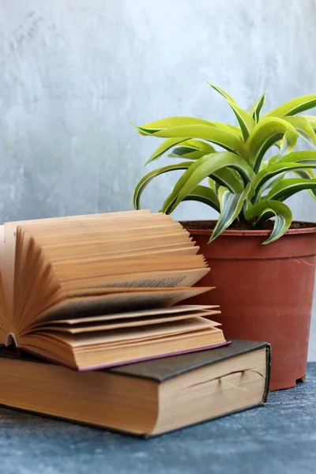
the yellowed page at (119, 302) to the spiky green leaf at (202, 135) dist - 18 cm
